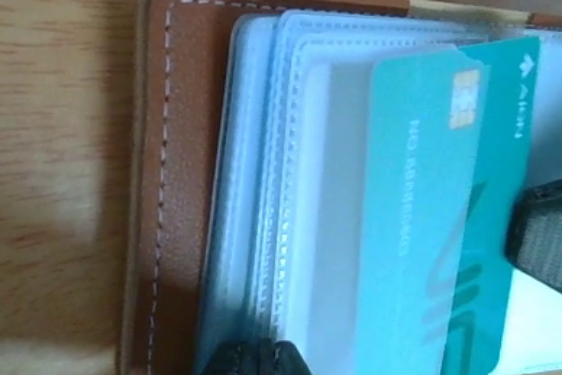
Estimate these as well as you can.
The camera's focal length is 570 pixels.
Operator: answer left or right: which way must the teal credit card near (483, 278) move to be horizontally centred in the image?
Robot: left
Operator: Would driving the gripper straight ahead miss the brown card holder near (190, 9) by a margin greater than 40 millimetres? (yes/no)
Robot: Yes
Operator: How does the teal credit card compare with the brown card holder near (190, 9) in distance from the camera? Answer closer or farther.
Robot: farther
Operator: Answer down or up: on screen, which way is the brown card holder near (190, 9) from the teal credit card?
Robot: up
